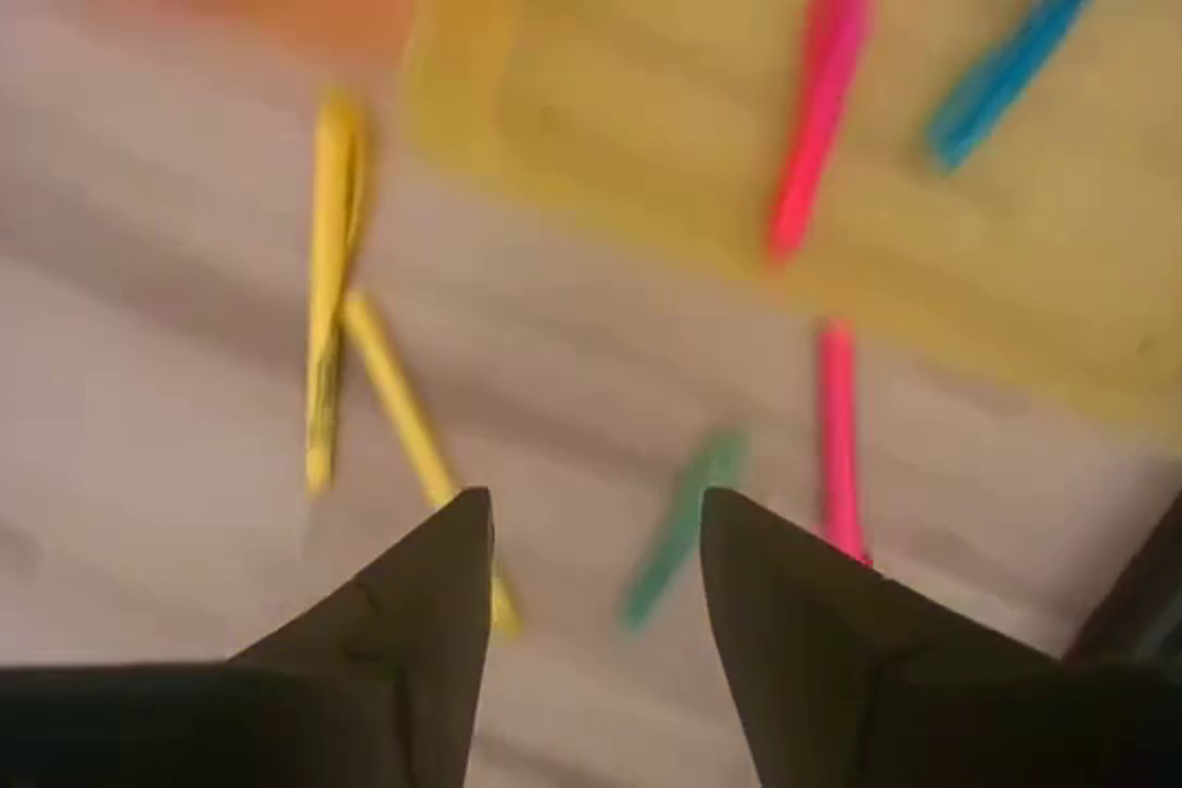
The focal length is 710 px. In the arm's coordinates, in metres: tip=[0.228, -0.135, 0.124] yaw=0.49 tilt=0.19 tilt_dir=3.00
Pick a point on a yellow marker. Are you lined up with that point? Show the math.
Yellow marker: at (338, 178)
Where the gripper would land: (628, 355)
Gap right in the picture ≈ -0.096 m
Gap up in the picture ≈ 0.059 m
Picture right, in the arm's axes = (cos(yaw), sin(yaw)) = (cos(0.49), sin(0.49)) = (0.882, 0.471)
Picture up, in the arm's axes = (-sin(yaw), cos(yaw)) = (-0.471, 0.882)
Move = gap right × picture right + gap up × picture up = -0.096 × (0.882, 0.471) + 0.059 × (-0.471, 0.882) = (-0.112, 0.007) m
Target = tip + move = (0.228, -0.135) + (-0.112, 0.007) = (0.116, -0.128) m
Length of the move = √((-0.112)² + 0.007²) = 0.112 m
Lined up (within 0.02 m)? 0.112 ≥ 0.02, so no
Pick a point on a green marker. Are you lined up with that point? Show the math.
Green marker: at (712, 471)
Where the gripper would land: (628, 355)
Gap right in the picture ≈ 0.031 m
Gap up in the picture ≈ -0.040 m
Picture right, in the arm's axes = (cos(yaw), sin(yaw)) = (cos(0.49), sin(0.49)) = (0.882, 0.471)
Picture up, in the arm's axes = (-sin(yaw), cos(yaw)) = (-0.471, 0.882)
Move = gap right × picture right + gap up × picture up = 0.031 × (0.882, 0.471) + (-0.040) × (-0.471, 0.882) = (0.046, -0.021) m
Target = tip + move = (0.228, -0.135) + (0.046, -0.021) = (0.274, -0.156) m
Length of the move = √(0.046² + (-0.021)²) = 0.051 m
Lined up (within 0.02 m)? 0.051 ≥ 0.02, so no
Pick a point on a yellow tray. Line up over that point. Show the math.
Yellow tray: at (1045, 263)
Where the gripper would land: (628, 355)
Gap right in the picture ≈ 0.127 m
Gap up in the picture ≈ 0.033 m
Picture right, in the arm's axes = (cos(yaw), sin(yaw)) = (cos(0.49), sin(0.49)) = (0.882, 0.471)
Picture up, in the arm's axes = (-sin(yaw), cos(yaw)) = (-0.471, 0.882)
Move = gap right × picture right + gap up × picture up = 0.127 × (0.882, 0.471) + 0.033 × (-0.471, 0.882) = (0.096, 0.089) m
Target = tip + move = (0.228, -0.135) + (0.096, 0.089) = (0.324, -0.046) m
Length of the move = √(0.096² + 0.089²) = 0.131 m
Lined up before the move (within 0.02 m)? 0.131 ≥ 0.02, so no
